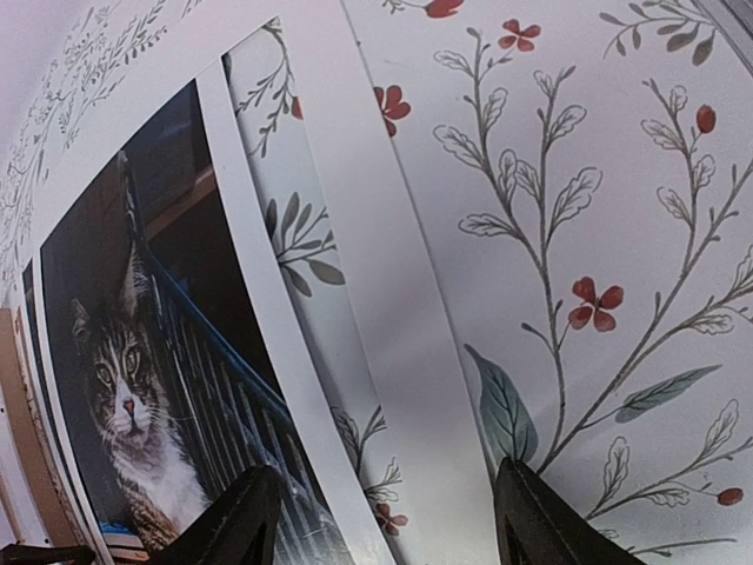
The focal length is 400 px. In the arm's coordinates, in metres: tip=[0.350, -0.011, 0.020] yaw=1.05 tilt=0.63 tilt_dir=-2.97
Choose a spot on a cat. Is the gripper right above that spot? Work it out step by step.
Cat: at (119, 352)
Spot straight below the gripper: (405, 465)
Offset right in the image ≈ -0.150 m
Offset up in the image ≈ 0.022 m
Image right, in the arm's axes = (cos(yaw), sin(yaw)) = (cos(1.05), sin(1.05)) = (0.498, 0.867)
Image up, in the arm's axes = (-sin(yaw), cos(yaw)) = (-0.867, 0.498)
Move = offset right * image right + offset up * image up = -0.150 * (0.498, 0.867) + 0.022 * (-0.867, 0.498) = (-0.094, -0.119) m
Target = tip + move = (0.350, -0.011) + (-0.094, -0.119) = (0.256, -0.130) m
Length of the move = sqrt((-0.094)^2 + (-0.119)^2) = 0.152 m
Lined up (within 0.02 m)? 0.152 >= 0.02, so no
